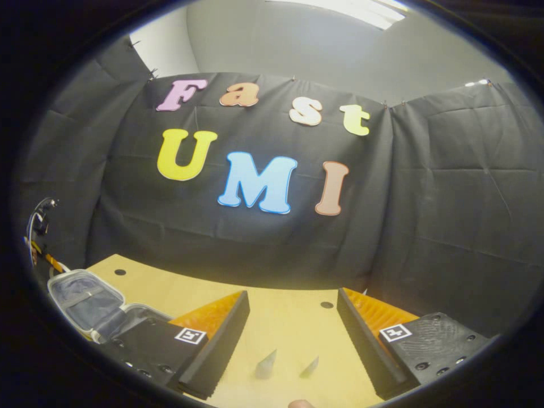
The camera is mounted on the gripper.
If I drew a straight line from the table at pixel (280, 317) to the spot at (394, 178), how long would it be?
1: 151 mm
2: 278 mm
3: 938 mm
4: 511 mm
3

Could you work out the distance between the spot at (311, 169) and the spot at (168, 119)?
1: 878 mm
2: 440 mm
1

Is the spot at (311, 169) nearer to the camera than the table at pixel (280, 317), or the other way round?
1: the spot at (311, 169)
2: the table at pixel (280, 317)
2

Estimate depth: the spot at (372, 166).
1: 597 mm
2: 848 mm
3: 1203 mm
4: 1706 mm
2

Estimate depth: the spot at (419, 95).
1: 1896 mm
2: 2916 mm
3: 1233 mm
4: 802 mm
4

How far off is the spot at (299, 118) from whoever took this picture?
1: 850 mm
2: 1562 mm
1

